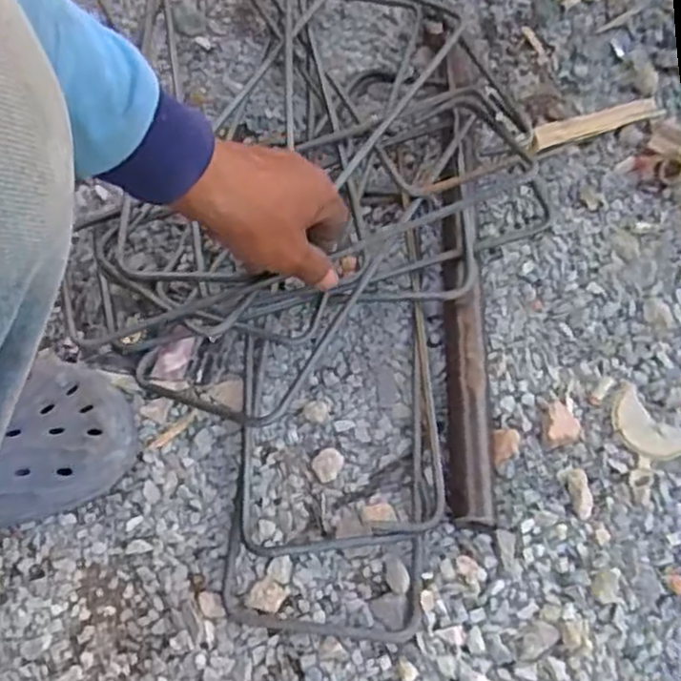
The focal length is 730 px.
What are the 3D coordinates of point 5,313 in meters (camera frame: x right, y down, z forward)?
(-0.094, -0.008, 0.204)

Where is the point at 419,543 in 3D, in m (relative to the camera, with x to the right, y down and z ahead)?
(0.053, 0.136, 0.488)

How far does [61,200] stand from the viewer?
0.195 meters

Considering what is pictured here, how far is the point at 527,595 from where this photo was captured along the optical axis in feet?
1.578

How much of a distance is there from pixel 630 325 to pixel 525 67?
0.931 ft

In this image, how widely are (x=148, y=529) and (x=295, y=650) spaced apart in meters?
0.125

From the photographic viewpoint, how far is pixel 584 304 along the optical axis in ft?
1.896

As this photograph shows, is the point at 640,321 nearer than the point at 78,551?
No

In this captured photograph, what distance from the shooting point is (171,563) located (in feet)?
1.583

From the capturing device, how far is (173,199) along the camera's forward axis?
1.235 ft

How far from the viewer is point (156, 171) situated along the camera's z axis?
1.171ft

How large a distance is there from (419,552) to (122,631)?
0.198m

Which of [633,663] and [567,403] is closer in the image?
[633,663]

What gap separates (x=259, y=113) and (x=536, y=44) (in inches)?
11.07

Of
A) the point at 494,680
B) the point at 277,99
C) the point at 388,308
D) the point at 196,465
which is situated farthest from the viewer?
the point at 277,99

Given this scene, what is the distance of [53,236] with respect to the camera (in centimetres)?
20.1

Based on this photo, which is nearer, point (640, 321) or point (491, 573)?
point (491, 573)

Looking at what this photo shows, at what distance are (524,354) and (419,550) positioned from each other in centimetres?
17.1

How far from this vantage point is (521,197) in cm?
62.2

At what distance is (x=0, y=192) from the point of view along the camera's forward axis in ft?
0.550

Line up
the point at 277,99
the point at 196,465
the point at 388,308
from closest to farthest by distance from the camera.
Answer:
1. the point at 196,465
2. the point at 388,308
3. the point at 277,99

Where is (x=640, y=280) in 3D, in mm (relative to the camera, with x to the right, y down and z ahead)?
(242, -48, 588)

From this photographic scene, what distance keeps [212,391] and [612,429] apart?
0.294m
